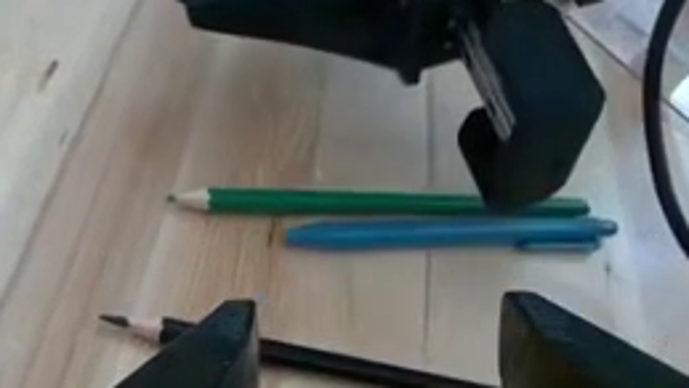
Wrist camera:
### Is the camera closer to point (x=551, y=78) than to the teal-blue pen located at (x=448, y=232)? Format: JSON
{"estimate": true}

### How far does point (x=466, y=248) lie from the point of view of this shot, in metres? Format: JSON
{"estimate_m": 0.311}

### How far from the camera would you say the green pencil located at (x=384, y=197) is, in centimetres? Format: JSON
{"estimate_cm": 30.1}

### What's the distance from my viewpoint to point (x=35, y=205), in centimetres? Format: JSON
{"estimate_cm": 24.2}

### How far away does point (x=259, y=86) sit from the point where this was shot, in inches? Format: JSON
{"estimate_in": 12.7}

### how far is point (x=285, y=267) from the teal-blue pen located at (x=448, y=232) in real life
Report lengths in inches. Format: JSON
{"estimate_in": 2.6}

